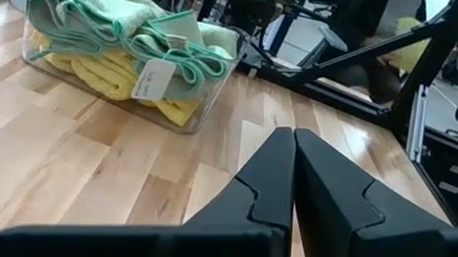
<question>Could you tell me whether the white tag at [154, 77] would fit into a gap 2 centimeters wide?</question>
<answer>No</answer>
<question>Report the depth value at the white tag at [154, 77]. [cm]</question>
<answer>43.4 centimeters</answer>
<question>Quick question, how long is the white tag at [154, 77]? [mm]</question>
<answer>49 millimeters</answer>
